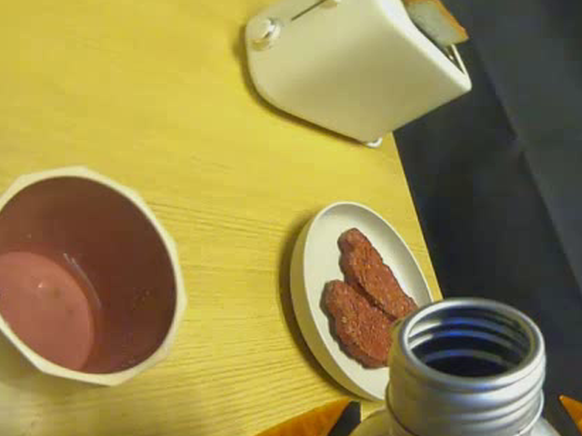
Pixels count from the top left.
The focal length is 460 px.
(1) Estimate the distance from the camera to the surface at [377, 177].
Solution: 600 millimetres.
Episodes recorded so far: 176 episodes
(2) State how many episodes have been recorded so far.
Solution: So far, 176 episodes have been recorded.
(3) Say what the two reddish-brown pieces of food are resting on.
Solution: A white plate
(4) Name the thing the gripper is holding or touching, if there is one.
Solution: An open silver metal bottle
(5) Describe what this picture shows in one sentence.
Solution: A light wooden table holds a white toaster with bread in it, a plate with two reddish-brown pieces of food and a container with a pink inside, with an open silver metal bottle in the foreground.
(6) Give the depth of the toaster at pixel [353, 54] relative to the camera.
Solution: 417 millimetres.
